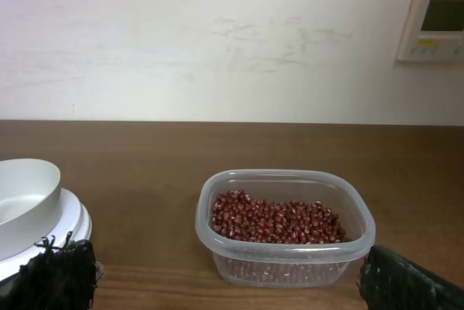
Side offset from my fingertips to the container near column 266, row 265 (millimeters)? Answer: Right: 29 mm
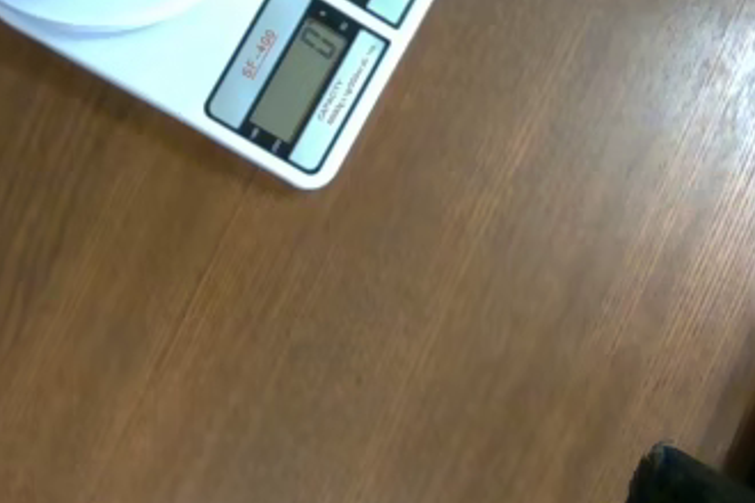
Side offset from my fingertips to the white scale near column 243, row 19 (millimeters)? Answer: Left: 21 mm
